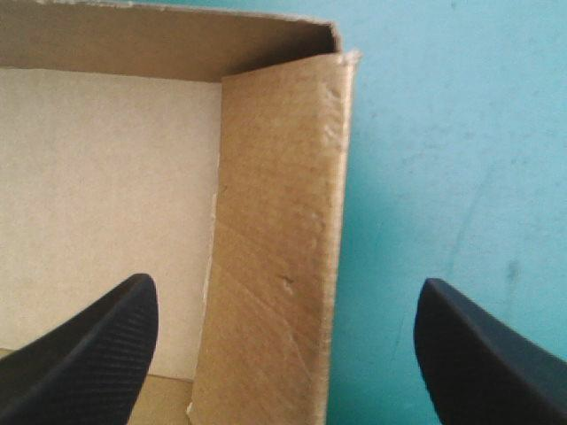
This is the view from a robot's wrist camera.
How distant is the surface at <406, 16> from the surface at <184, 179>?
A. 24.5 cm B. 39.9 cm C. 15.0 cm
C. 15.0 cm
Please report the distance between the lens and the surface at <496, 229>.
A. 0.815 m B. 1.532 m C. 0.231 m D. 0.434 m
C. 0.231 m
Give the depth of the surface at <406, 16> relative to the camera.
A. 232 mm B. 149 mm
A. 232 mm
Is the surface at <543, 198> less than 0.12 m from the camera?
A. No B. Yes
A. No
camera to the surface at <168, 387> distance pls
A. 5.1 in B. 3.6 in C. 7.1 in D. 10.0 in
D. 10.0 in
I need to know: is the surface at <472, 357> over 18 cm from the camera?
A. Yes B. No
B. No
